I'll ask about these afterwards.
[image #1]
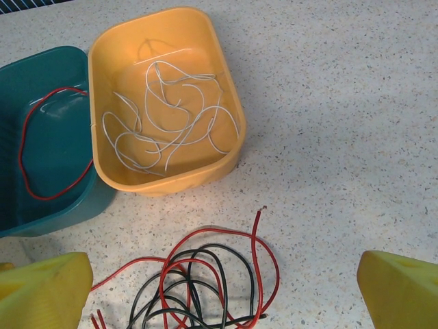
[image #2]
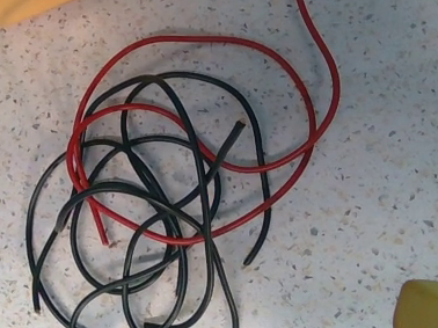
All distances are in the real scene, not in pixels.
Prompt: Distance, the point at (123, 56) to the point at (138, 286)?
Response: about 117 mm

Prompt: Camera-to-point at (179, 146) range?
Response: about 237 mm

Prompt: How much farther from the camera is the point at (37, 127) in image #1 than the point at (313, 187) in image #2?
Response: 169 mm

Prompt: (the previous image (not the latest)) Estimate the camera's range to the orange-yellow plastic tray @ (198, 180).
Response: about 283 mm

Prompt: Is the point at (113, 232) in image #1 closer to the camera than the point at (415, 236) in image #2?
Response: no

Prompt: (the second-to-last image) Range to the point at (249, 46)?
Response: about 393 mm

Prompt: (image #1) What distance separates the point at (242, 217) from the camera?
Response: about 300 mm

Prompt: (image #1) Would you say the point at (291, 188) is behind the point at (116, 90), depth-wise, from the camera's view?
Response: no

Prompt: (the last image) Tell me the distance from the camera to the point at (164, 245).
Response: about 233 mm

